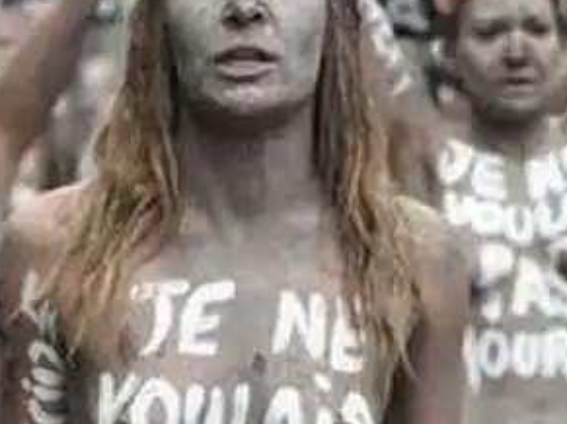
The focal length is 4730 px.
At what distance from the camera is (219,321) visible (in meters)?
5.67

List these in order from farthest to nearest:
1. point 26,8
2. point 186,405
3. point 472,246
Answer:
point 26,8 → point 472,246 → point 186,405

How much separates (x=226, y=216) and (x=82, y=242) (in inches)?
6.9

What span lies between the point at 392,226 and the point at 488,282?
3168mm

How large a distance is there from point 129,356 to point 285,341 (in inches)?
7.4

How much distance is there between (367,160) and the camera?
18.7ft

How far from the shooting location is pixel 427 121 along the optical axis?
29.6ft

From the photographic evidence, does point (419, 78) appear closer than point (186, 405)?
No

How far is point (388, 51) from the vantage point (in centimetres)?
905

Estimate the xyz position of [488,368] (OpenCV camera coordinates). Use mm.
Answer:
(383, 294, 8867)

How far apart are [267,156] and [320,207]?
0.33 ft

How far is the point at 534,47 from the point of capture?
9026mm

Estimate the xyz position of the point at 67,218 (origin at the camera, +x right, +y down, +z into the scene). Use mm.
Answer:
(-262, 8, 5729)

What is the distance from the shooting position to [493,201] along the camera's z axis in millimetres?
8903

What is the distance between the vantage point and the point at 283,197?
5.70 m

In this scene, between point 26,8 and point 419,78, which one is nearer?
point 419,78

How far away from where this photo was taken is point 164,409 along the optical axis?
5615 millimetres

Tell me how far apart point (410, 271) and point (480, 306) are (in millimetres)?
3196

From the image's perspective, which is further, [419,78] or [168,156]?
[419,78]

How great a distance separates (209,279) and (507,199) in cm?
327

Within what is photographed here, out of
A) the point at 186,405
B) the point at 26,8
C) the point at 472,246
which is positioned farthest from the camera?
the point at 26,8

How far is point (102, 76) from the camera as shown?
18.3m

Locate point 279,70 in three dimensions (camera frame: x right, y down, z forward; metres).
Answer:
(0.00, -0.17, 5.61)
